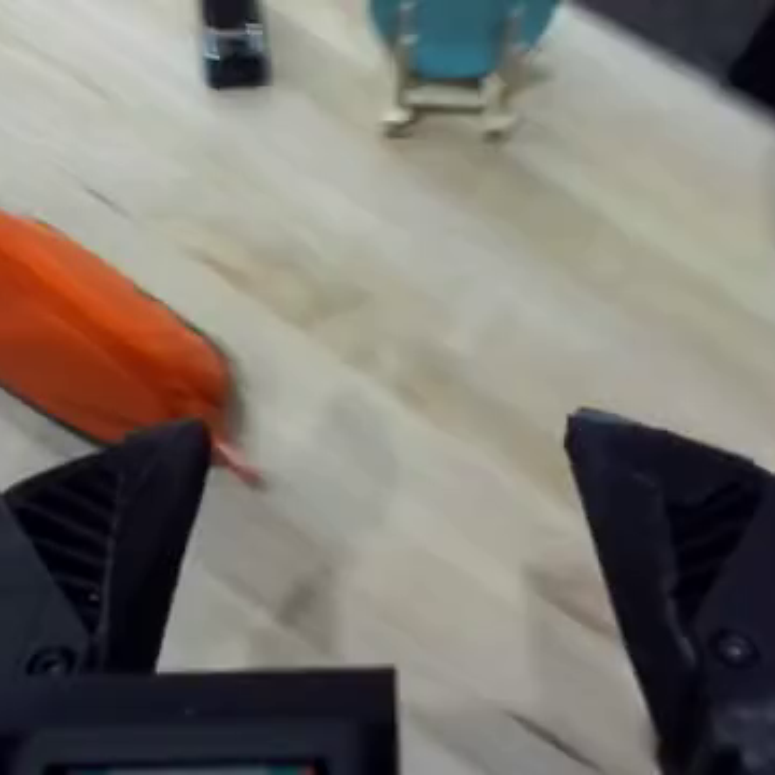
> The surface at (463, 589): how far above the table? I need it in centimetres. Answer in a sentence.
It's 0.0 centimeters up.
